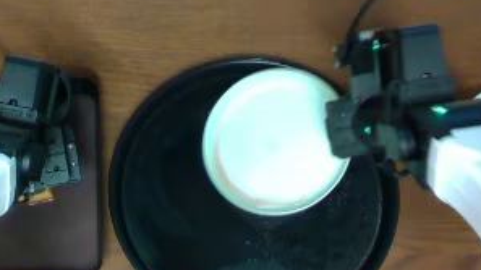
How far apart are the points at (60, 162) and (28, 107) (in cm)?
13.8
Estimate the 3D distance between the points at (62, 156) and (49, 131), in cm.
3.1
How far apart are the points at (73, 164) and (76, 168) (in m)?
0.007
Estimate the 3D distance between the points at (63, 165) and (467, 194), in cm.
42.4
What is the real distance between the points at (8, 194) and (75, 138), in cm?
23.7
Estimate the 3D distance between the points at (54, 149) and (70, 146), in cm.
2.7
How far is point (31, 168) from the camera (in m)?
0.66
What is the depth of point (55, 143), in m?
0.82
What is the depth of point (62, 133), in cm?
82.2
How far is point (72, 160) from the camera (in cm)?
84.4
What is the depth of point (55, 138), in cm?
82.2
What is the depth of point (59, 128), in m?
0.82
